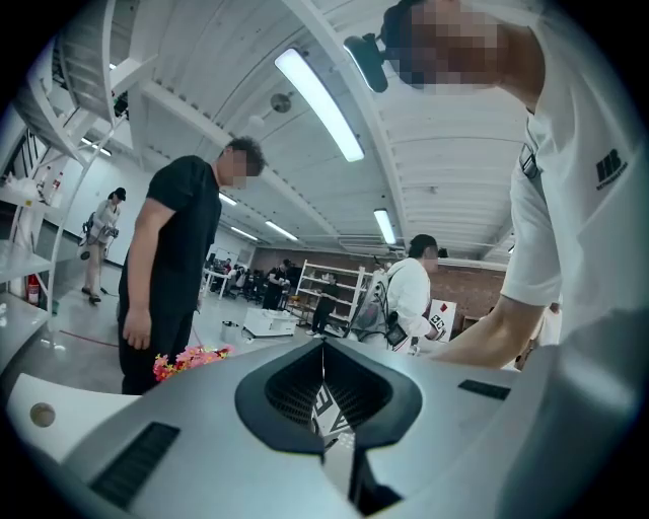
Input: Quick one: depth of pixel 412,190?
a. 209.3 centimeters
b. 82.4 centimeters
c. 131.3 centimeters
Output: a
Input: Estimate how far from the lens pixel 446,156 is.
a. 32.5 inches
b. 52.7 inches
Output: b
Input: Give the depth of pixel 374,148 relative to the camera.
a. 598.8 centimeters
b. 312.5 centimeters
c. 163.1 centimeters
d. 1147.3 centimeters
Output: c
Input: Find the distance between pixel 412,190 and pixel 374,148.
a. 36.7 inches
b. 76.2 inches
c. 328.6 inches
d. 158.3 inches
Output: a
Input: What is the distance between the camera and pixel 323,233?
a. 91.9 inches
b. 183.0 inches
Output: b
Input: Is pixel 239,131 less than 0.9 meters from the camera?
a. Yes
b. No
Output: b
